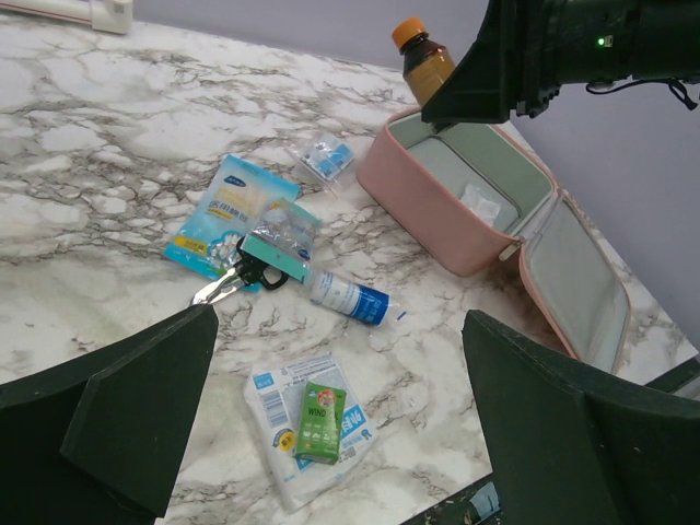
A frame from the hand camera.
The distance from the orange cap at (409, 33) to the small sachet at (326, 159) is 0.233 m.
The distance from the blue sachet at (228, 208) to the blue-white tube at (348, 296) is 0.158 m.
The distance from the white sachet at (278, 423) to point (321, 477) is 0.053 m.
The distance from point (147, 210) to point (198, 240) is 0.066 m.
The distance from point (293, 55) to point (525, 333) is 0.583 m.
